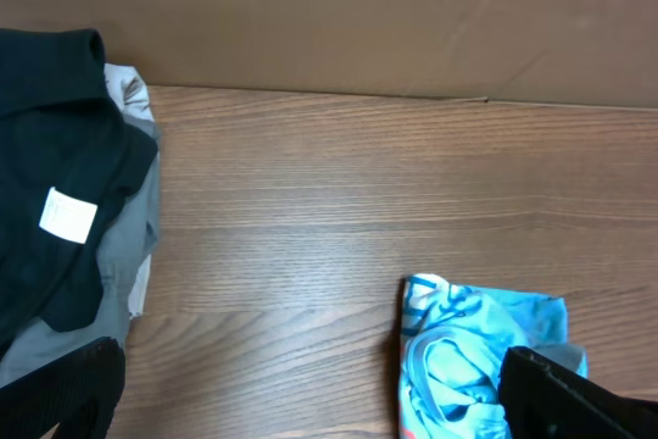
Is the small white tag narrower than a width of 2 centimeters?
1: No
2: Yes
1
In the photo, compared with the black cloth at x=27, y=133, is the small white tag down or up?
1: up
2: down
2
